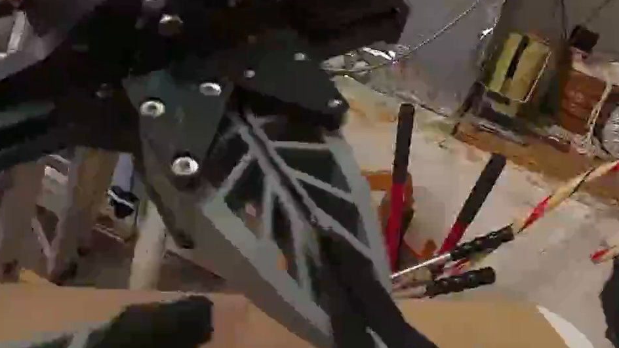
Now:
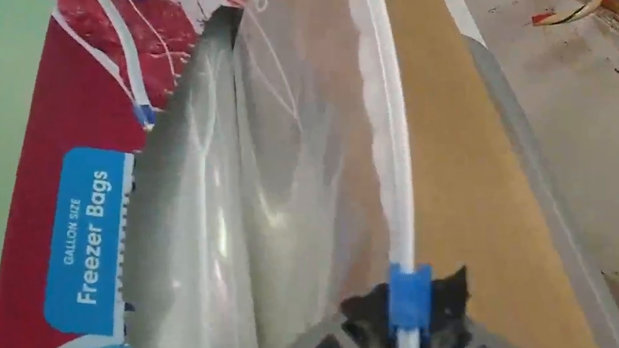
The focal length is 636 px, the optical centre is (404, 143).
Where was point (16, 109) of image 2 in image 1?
out of view
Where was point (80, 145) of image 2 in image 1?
out of view
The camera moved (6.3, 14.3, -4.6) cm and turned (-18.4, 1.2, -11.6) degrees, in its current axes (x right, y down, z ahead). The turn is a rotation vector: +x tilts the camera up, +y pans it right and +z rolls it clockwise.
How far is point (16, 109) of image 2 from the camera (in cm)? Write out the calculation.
Match in image 1: out of view, so can't triangulate
Depth by eye ≈ 24.7 cm
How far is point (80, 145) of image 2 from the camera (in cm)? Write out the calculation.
Match in image 1: out of view, so can't triangulate
Depth by eye ≈ 25.2 cm
